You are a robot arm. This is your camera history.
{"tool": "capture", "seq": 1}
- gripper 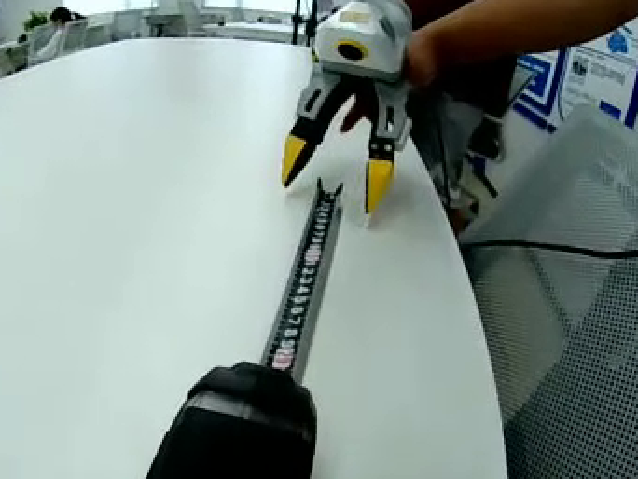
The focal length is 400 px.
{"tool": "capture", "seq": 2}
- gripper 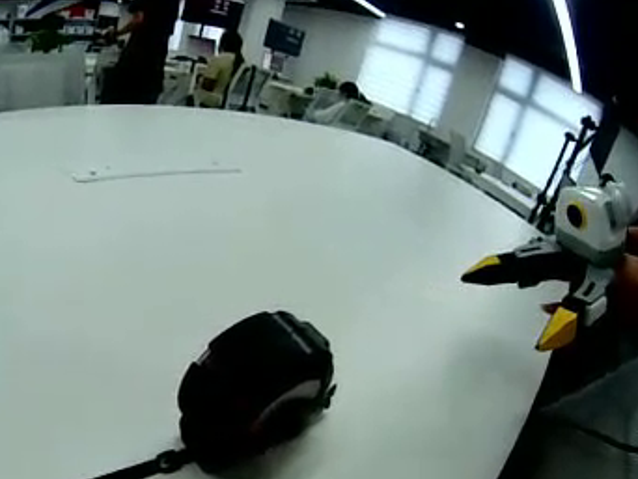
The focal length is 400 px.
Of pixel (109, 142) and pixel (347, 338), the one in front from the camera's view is pixel (347, 338).
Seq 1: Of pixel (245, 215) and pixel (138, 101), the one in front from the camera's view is pixel (245, 215).
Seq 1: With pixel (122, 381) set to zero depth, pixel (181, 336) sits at thirty-five millimetres.
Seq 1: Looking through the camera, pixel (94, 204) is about three hundred twenty-two millimetres away.
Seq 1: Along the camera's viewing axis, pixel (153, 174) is three hundred eighty-two millimetres out.
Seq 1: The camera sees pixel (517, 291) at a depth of three hundred fourteen millimetres.
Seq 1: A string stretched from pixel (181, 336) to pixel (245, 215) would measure one hundred forty-five millimetres.
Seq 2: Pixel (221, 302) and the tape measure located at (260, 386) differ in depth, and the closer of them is the tape measure located at (260, 386).
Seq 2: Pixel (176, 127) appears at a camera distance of eight hundred sixty-six millimetres.
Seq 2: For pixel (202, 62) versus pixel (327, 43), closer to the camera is pixel (202, 62).
